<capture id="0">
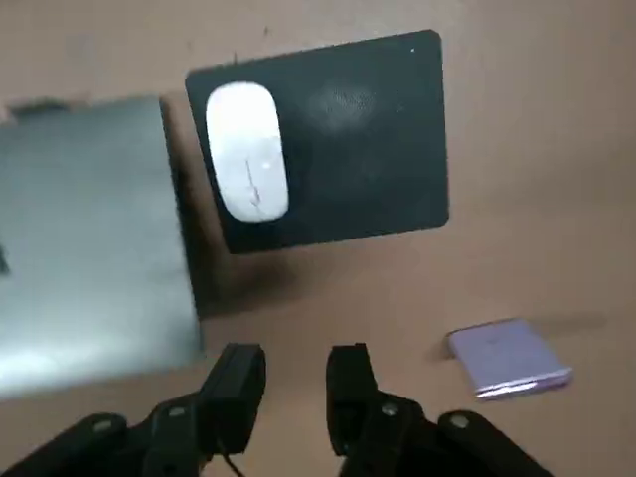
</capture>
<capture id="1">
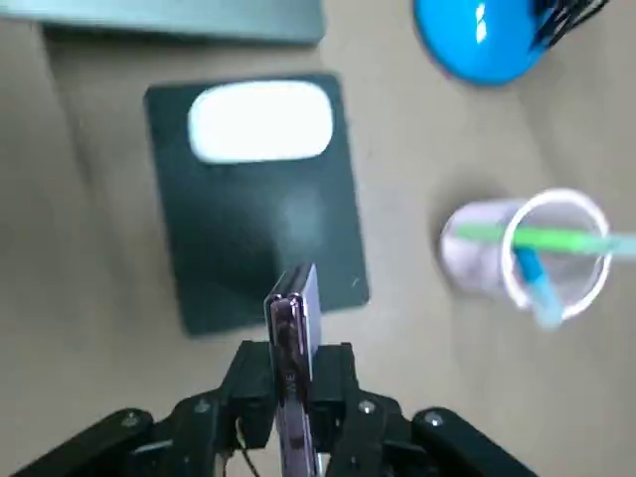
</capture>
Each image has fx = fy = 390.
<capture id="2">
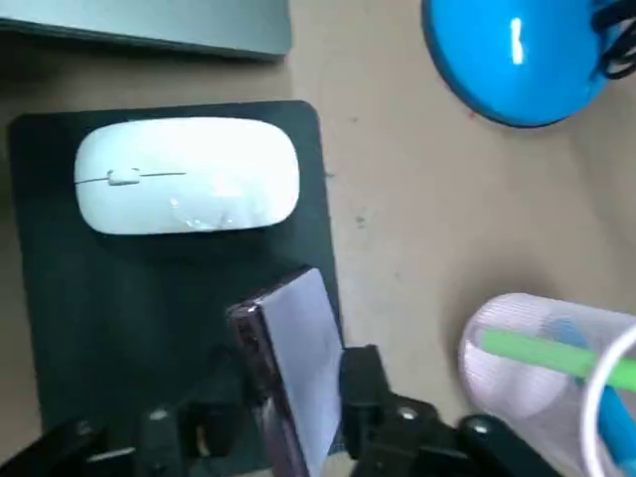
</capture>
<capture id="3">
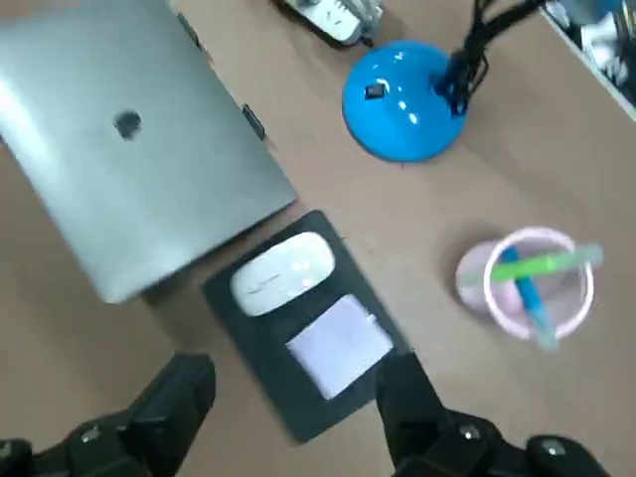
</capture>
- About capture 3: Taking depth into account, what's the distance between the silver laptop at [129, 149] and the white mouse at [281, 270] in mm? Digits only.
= 190
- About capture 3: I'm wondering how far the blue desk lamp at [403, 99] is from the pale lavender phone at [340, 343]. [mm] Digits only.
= 271
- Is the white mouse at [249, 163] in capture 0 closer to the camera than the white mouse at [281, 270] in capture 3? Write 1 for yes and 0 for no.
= 1
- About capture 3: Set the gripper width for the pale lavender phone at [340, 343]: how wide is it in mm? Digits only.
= 91
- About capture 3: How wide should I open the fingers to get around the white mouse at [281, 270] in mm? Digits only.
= 56
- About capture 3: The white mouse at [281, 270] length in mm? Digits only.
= 112
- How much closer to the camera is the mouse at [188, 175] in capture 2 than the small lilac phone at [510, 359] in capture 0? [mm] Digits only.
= 137
